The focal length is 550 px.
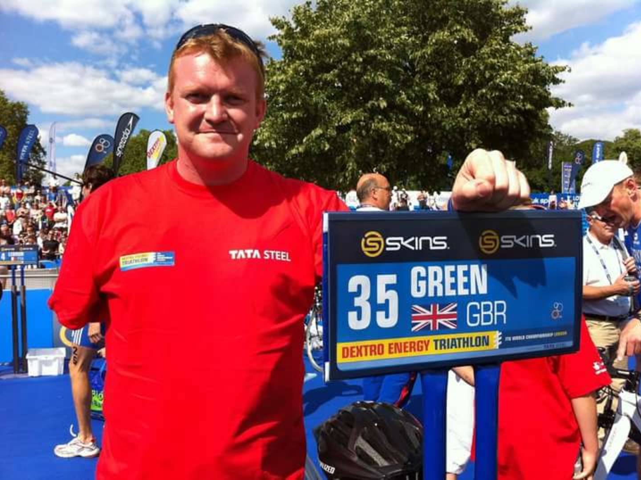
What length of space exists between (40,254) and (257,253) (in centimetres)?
1336

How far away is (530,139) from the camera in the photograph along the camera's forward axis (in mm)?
20356

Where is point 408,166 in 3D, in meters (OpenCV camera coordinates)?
(3.06, -2.58, 19.20)

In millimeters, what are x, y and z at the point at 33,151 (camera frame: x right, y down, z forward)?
(-31914, -9819, 61264)

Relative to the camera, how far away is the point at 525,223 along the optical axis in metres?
1.18

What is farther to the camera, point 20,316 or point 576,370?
point 20,316

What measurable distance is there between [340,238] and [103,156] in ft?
49.9

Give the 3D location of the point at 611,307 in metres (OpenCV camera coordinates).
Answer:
(2.06, 0.48, 3.90)

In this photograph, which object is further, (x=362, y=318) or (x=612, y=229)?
(x=612, y=229)

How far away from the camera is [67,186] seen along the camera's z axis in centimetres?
3551

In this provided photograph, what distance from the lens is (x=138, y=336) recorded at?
1.32 metres

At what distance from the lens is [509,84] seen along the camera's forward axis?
17935 millimetres

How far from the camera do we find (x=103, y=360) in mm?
6118

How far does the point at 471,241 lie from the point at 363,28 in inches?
658

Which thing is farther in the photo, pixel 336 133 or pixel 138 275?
pixel 336 133

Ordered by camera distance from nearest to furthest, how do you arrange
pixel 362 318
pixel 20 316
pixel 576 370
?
pixel 362 318 < pixel 576 370 < pixel 20 316

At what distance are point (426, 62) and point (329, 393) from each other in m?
15.2

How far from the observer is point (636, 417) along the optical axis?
319 centimetres

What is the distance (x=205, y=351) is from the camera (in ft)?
4.25

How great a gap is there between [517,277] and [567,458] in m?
1.05

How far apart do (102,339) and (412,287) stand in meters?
3.37

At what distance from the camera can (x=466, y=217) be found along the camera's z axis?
3.71 feet

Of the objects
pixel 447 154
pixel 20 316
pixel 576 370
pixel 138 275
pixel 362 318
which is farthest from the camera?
pixel 447 154
